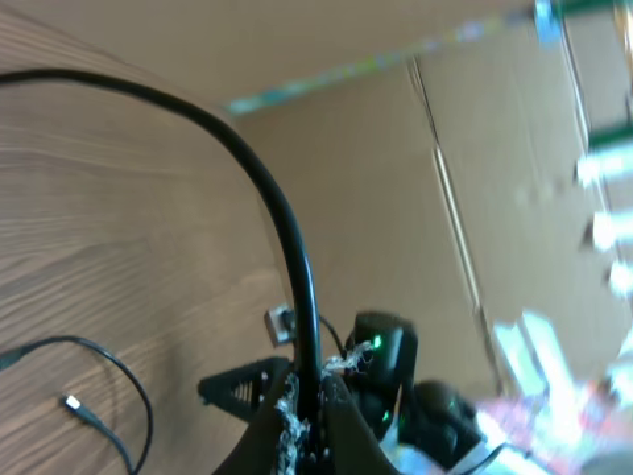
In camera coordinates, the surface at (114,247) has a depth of 49.7 cm.
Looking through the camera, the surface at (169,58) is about 66.8 cm away.
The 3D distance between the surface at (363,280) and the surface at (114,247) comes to 65.1 cm.
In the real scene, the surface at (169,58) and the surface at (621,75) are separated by 90.5 cm, point to point.
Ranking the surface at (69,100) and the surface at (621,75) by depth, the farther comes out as the surface at (621,75).
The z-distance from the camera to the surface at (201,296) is 65.9 cm.
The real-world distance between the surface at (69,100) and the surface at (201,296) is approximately 31.9 cm.
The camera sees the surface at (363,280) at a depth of 103.8 cm.
